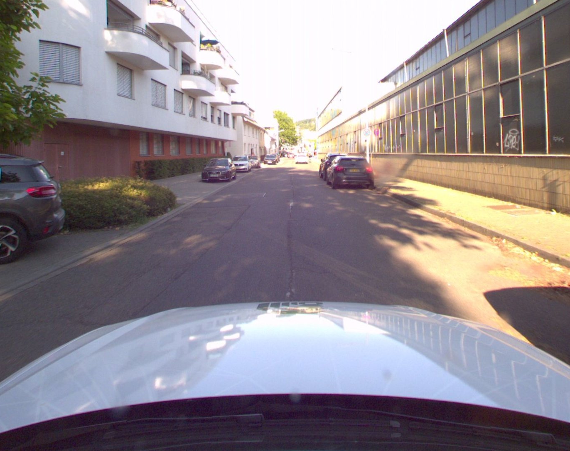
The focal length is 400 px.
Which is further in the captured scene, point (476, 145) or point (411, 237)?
point (476, 145)

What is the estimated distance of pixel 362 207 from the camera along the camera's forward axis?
37.3ft

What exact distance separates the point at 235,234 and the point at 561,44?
25.5ft

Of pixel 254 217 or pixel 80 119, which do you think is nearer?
pixel 254 217

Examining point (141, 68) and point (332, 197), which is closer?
point (332, 197)

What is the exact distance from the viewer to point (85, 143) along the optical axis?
1894cm

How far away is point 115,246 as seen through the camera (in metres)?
7.62

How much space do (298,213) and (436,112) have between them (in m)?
8.55

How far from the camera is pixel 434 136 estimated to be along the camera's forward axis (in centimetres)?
1556

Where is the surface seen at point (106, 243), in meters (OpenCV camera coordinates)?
(-3.36, 0.30, 7.77)

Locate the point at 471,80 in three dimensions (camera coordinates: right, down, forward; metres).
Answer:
(5.91, -4.48, 12.15)

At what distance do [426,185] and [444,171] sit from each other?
1481mm

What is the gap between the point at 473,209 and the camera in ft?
31.9

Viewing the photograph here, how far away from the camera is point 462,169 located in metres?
13.1

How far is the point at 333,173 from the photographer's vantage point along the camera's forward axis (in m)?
17.1

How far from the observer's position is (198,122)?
1274 inches

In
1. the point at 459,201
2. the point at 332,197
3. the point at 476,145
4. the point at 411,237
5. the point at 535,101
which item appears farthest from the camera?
the point at 332,197

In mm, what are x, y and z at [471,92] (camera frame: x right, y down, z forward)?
(5871, -4089, 12111)

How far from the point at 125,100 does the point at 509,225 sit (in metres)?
18.0

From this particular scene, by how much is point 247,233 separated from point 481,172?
779cm

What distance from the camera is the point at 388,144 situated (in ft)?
75.7

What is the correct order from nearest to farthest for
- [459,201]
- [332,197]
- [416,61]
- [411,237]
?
[411,237] < [459,201] < [332,197] < [416,61]

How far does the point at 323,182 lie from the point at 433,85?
8.05 m
